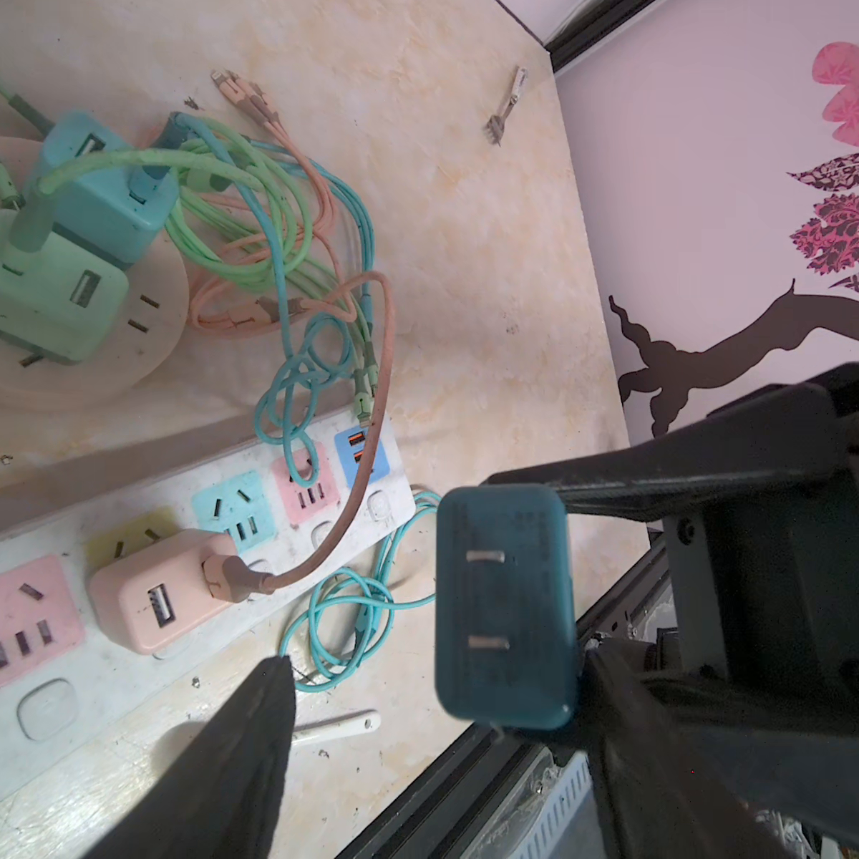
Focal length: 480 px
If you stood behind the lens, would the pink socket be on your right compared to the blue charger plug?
no
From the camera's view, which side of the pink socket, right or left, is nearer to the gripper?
right
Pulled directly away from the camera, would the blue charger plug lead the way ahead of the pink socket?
no
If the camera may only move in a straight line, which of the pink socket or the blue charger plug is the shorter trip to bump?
the blue charger plug
